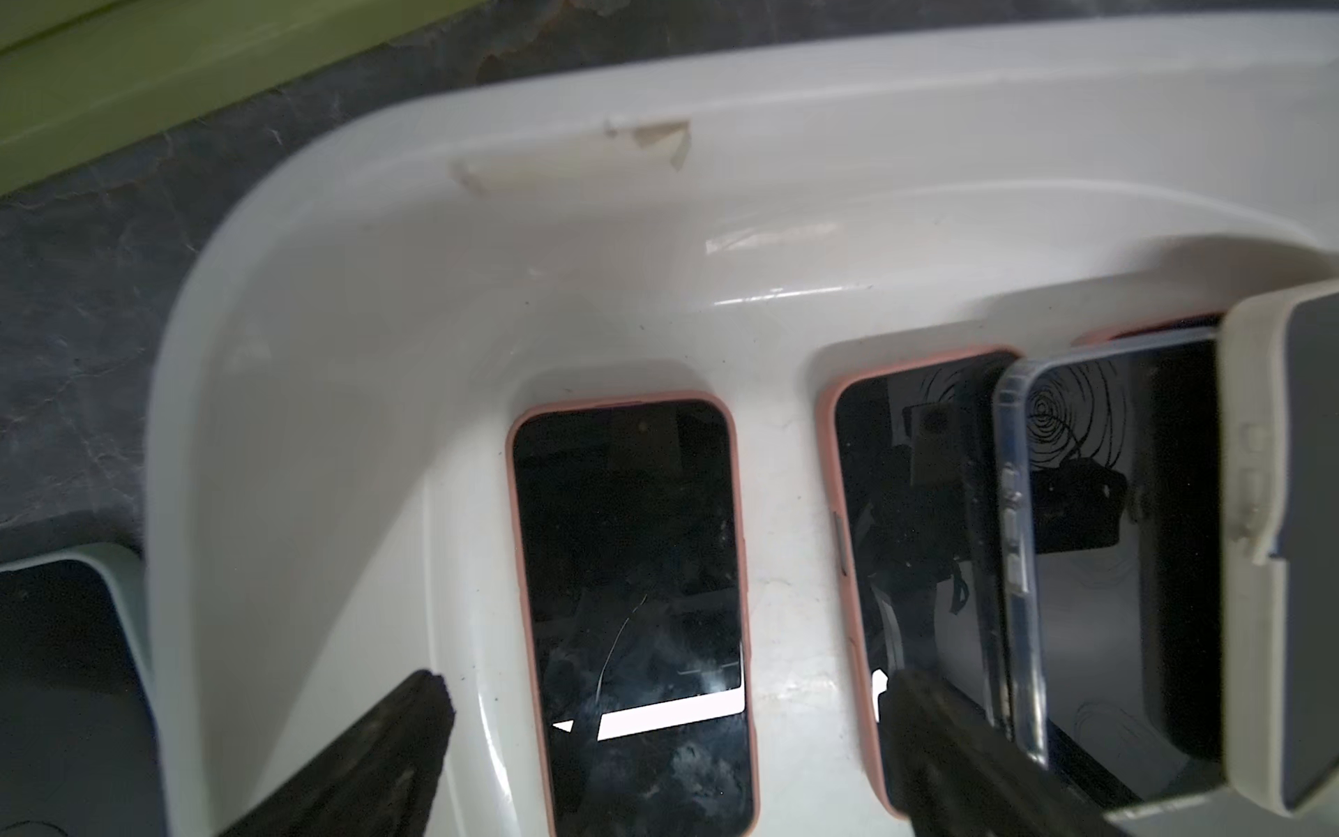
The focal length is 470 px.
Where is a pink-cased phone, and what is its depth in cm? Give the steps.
Location: (630, 602)
Edges: (527, 632), (746, 612)
Span in the image = √((746 − 527)² + (632 − 612)²) = 220 px
True span ≈ 7.3 cm
Distance from the camera = focal length × true span ÷ span in the image = 470 × 7.3 ÷ 220 = 15.6 cm
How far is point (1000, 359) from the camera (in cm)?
15.1
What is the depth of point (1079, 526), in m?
0.150
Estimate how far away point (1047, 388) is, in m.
0.143
